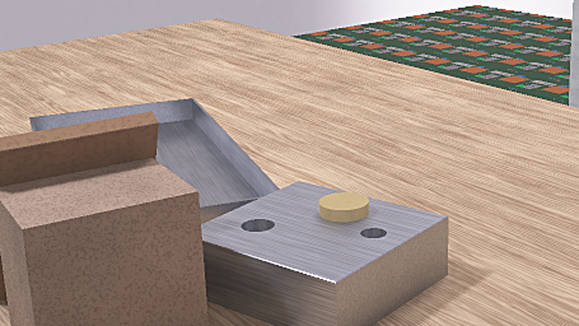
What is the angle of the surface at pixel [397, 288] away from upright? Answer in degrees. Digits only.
0
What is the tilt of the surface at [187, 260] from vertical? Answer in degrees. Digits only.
0
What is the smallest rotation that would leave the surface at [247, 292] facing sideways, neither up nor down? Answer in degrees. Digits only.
0
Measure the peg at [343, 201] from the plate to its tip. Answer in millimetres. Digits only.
8
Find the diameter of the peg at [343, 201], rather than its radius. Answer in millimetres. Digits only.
31
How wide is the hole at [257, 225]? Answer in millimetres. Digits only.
21
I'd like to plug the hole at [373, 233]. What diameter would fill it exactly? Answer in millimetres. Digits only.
16
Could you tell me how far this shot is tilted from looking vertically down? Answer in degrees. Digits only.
72
